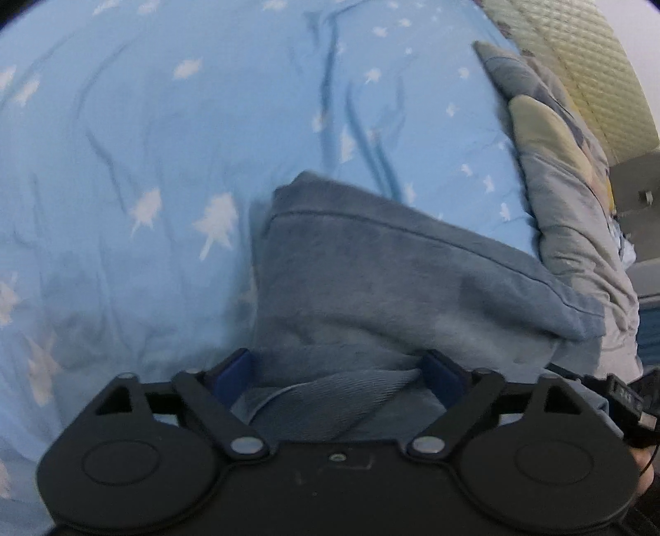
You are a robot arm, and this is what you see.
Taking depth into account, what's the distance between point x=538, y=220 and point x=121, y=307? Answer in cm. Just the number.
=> 51.2
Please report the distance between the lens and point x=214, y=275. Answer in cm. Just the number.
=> 16.7
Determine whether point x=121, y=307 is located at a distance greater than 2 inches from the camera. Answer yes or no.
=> yes
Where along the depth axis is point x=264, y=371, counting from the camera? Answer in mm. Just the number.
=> 124
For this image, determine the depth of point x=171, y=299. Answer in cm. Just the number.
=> 15.2
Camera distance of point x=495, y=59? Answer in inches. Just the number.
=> 18.0
